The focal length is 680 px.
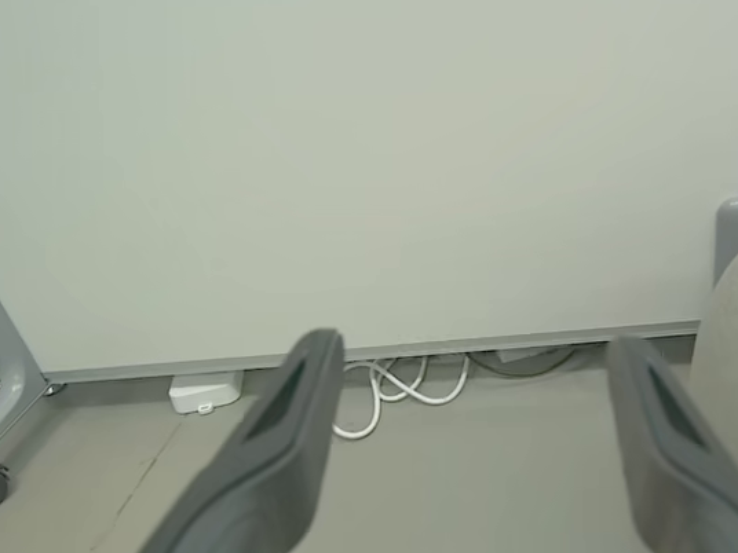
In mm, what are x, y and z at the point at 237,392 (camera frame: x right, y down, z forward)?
(-185, 168, 983)

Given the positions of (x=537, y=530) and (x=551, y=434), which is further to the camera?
(x=551, y=434)

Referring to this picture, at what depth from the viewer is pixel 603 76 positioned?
0.656 m

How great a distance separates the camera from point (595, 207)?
0.725 metres

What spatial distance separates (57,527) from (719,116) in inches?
34.82

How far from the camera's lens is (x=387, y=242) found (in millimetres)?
802

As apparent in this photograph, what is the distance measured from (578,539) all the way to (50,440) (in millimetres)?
747

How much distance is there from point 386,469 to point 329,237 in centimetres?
28.4

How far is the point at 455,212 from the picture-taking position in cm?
76.4

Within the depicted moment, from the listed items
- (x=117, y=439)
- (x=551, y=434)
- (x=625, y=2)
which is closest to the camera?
(x=625, y=2)

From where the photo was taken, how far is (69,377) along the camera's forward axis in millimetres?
1013

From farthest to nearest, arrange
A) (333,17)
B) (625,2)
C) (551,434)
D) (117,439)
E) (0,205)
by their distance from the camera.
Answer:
(117,439)
(0,205)
(551,434)
(333,17)
(625,2)

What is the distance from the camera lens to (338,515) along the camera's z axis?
741mm

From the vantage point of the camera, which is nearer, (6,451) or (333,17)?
(333,17)

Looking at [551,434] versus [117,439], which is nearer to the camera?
[551,434]

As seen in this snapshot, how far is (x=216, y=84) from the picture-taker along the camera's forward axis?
0.749 m

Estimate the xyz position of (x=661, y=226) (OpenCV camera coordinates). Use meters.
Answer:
(0.329, -0.058, 0.720)

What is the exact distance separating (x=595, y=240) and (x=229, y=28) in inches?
17.66

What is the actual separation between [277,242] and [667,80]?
47.4 cm

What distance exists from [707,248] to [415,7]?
1.355 feet

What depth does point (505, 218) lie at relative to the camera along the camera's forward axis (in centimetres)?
75.4

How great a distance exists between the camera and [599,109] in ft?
2.205

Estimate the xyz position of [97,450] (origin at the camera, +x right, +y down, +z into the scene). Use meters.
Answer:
(-0.364, 0.238, 0.953)
